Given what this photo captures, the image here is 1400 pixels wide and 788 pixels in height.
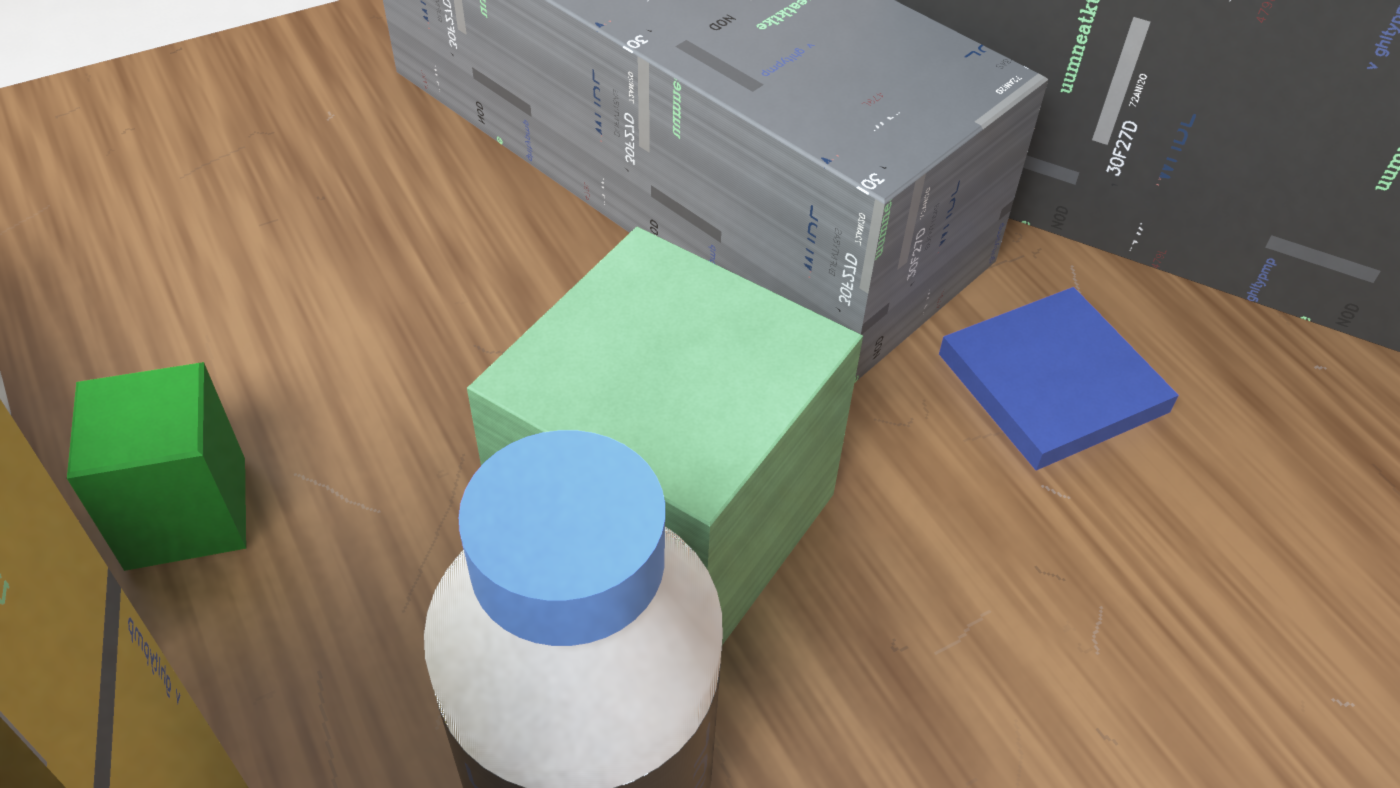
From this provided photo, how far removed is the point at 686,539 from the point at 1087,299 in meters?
0.176

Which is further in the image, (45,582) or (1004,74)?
(1004,74)

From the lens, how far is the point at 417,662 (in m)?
0.283

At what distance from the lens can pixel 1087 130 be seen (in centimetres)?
35.0

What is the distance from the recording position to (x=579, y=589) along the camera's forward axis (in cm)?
17.2

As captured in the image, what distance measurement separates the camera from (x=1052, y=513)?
12.35 inches

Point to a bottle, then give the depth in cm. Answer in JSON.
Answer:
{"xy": [574, 626], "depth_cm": 17.7}

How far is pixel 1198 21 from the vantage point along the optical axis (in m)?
0.314

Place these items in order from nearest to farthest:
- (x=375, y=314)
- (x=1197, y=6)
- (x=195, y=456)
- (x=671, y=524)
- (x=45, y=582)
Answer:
(x=45, y=582)
(x=671, y=524)
(x=195, y=456)
(x=1197, y=6)
(x=375, y=314)

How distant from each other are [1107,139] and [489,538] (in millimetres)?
244

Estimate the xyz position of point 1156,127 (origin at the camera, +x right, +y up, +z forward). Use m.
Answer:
(0.125, 0.073, 0.339)

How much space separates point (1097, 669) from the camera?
0.286 metres

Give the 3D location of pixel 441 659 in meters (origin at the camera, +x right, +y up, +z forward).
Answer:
(-0.041, -0.042, 0.196)

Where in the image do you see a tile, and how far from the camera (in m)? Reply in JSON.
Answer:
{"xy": [1056, 377], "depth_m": 0.334}

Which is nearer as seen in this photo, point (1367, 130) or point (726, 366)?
point (726, 366)

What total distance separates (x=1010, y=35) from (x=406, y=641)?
22.6cm

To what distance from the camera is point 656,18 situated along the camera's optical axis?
1.093 feet

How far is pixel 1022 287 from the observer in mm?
366

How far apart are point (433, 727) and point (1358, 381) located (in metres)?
0.265
